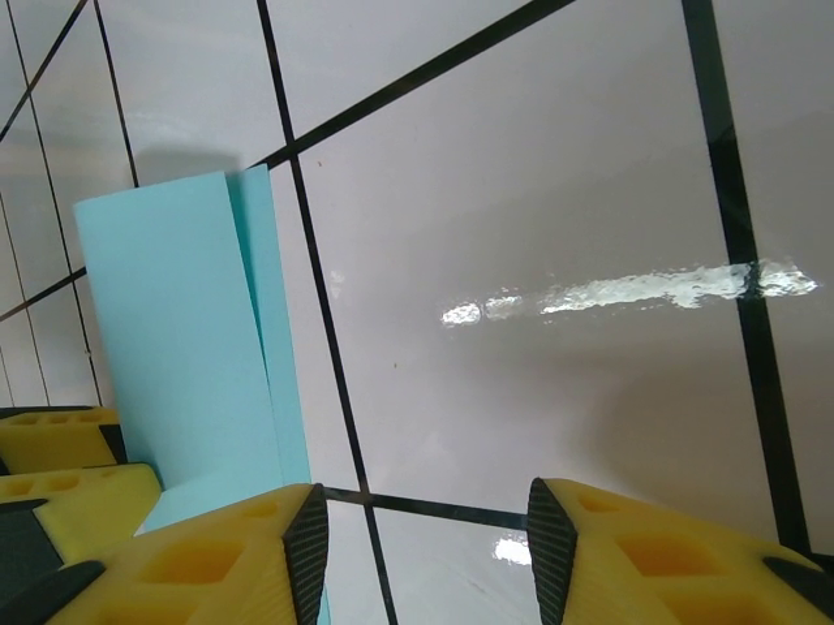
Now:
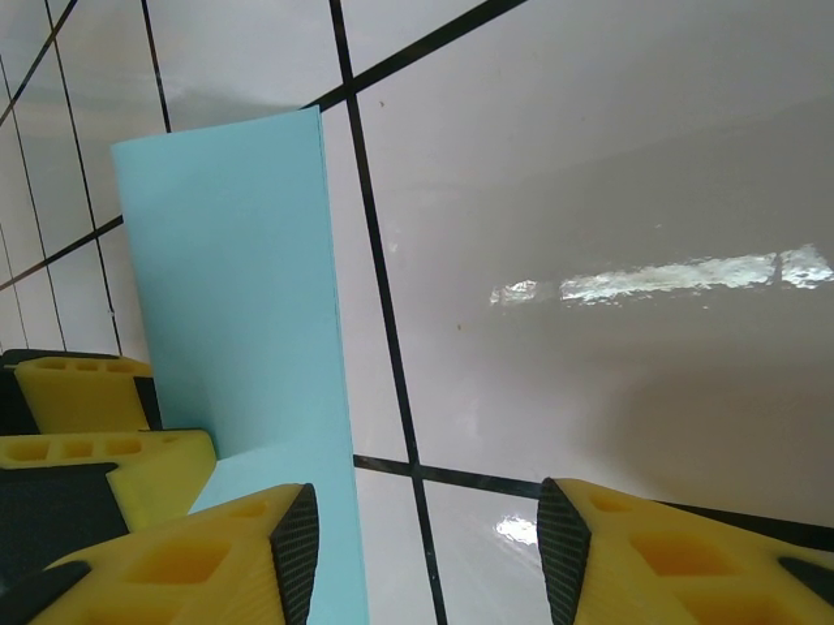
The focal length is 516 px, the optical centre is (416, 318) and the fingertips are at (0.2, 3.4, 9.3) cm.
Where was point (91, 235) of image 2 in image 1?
[68, 278]
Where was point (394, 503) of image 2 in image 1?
[345, 530]
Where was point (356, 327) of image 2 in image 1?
[307, 366]
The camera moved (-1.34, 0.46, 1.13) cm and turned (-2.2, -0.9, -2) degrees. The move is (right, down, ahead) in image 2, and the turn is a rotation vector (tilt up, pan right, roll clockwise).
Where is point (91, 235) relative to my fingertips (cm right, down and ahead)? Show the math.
In image 1: (68, 278)
Lens distortion: small
With the camera's turn undone = (68, 278) rotated by (2.2, 0.9, 2) degrees = (80, 247)
Disparity in y = 247 - 235 = 12 px
Pixels from centre = 247 - 318 = -71 px
Depth = (focal length · move down - pixels from centre · move ahead) / disparity = (516 · 0.46 - (-71) · 1.13) / 12 = (237.36 - (-80.23)) / 12 = 317.59 / 12 = 26.5 cm
Right of the camera ≈ -16.9 cm
Down from the camera ≈ -4.3 cm
From the fingertips = (right, down, depth) - fingertips = (-16.9, -4.3, 26.5) - (0.2, 3.4, 9.3) = (-17.1, -7.7, 17.2) cm
Between the fingers? no
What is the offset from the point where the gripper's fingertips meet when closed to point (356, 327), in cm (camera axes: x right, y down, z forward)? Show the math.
In image 1: (307, 366)
Lens distortion: small
With the camera's turn undone = (307, 366) rotated by (2.2, 0.9, 2) degrees = (314, 342)
Disparity in x = 314 - 356 = -42 px
Pixels from centre = 314 - 416 = -102 px
Depth = (focal length · move right - pixels from centre · move ahead) / disparity = (516 · (-1.34) - (-102) · 1.13) / (-42) = (-691.44 - (-115.26)) / (-42) = -576.18 / (-42) = 13.7 cm
Right of the camera = (x - centre x) · depth / focal length = (356 - 416) · 13.7 / 516 = -1.6 cm
Down from the camera = (y - centre y) · depth / focal length = (327 - 318) · 13.7 / 516 = 0.2 cm
From the fingertips = (right, down, depth) - fingertips = (-1.6, 0.2, 13.7) - (0.2, 3.4, 9.3) = (-1.8, -3.2, 4.4) cm
Between the fingers? no
